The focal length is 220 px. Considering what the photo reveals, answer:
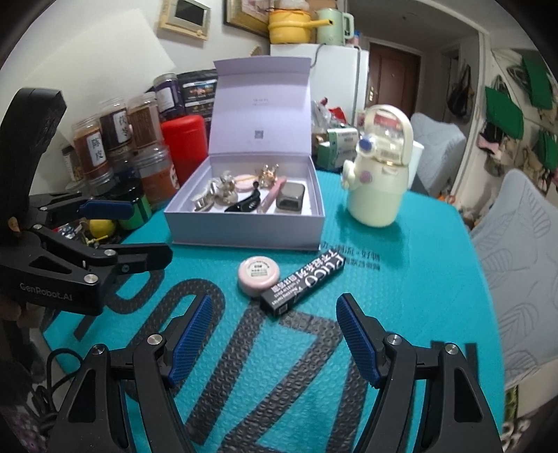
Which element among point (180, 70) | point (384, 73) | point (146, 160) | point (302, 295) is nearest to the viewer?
point (302, 295)

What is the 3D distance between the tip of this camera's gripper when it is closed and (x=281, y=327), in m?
0.099

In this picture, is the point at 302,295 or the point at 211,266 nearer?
the point at 302,295

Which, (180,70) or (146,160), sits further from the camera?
(180,70)

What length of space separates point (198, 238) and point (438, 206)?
50.1cm

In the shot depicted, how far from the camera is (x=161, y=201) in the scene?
1.221 ft

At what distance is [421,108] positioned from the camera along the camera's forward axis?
2.411 m

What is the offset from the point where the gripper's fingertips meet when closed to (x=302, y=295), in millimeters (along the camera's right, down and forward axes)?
(30, 28, 102)

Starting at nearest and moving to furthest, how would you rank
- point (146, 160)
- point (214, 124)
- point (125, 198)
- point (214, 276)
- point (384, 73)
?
point (214, 276), point (125, 198), point (146, 160), point (214, 124), point (384, 73)

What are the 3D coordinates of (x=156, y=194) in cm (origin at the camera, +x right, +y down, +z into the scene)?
(-22.5, -8.2, 35.8)

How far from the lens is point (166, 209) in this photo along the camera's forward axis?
27.4 cm

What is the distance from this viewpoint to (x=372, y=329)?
3.16 inches

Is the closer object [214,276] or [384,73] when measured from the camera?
[214,276]

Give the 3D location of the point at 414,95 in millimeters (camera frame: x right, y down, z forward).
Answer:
(2381, -2441, 2481)

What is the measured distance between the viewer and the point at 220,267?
0.272 meters

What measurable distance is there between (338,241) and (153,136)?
371 mm

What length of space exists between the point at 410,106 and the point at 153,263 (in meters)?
4.192

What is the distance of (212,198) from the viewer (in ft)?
1.226

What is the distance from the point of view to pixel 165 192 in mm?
367

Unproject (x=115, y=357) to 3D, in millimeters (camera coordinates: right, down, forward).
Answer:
(-65, 49, 59)

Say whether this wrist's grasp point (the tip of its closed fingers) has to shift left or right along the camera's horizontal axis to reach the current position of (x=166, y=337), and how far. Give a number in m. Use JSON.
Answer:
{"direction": "left", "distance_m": 0.046}

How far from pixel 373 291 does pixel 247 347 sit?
0.162 metres

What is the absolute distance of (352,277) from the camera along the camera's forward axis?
0.847 ft

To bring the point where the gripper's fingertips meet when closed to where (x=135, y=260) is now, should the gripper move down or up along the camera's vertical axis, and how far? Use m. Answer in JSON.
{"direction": "up", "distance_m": 0.023}

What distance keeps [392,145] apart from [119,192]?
44.1cm

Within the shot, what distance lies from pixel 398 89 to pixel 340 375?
162.10 inches

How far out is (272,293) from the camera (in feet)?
0.724
